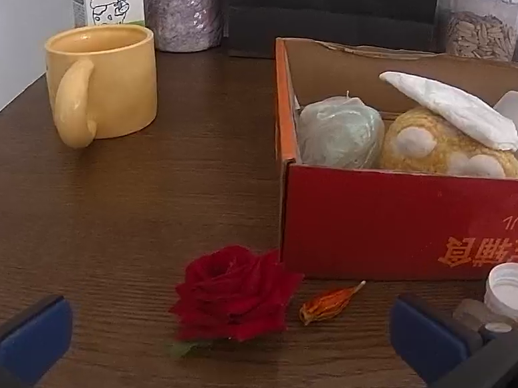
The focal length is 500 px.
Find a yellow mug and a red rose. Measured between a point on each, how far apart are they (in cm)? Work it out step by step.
Yellow mug: pixel (99, 69), depth: about 37.0 cm
Red rose: pixel (236, 295), depth: about 20.9 cm
Difference in the image plane: about 16.9 cm
Depth difference = 37.0 - 20.9 = 16.1 cm
Distance = sqrt(difference in the image plane^2 + depth difference^2) = sqrt(16.9^2 + 16.1^2) = 23.3 cm
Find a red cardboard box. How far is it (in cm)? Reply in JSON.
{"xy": [347, 223], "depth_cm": 23.9}
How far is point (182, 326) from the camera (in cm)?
21.7
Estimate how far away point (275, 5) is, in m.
0.57
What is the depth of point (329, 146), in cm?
31.9
